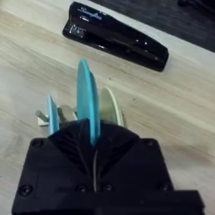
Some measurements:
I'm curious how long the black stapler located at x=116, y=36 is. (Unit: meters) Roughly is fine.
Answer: 0.17 meters
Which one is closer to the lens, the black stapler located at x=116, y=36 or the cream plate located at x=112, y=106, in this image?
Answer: the cream plate
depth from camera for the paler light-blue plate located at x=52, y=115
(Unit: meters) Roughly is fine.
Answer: 0.25 meters
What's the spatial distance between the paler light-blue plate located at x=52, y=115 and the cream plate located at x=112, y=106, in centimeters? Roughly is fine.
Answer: 7 centimeters
